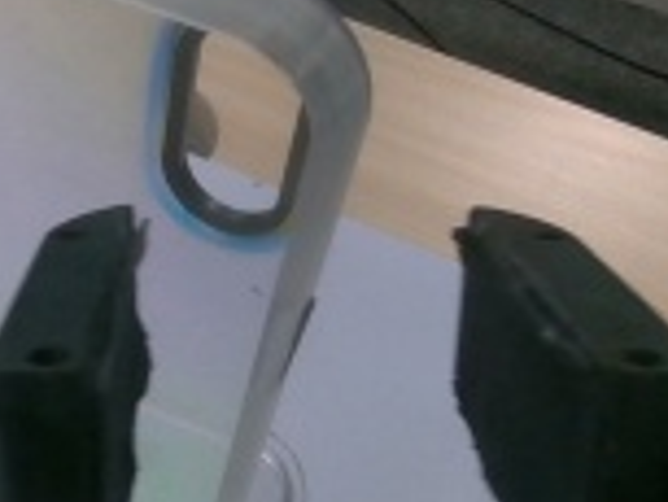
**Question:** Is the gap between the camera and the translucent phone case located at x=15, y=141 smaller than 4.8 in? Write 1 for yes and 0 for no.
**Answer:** 1

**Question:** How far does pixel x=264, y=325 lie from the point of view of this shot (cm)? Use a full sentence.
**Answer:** Pixel x=264, y=325 is at a depth of 9.8 cm.

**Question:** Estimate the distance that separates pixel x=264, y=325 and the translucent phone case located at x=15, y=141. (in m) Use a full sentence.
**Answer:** The segment joining pixel x=264, y=325 and the translucent phone case located at x=15, y=141 has a length of 0.031 m.

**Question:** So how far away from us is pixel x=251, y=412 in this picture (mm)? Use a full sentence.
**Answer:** In this image, the depth of pixel x=251, y=412 is roughly 113 mm.

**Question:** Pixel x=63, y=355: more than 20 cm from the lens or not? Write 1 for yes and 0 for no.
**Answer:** 0

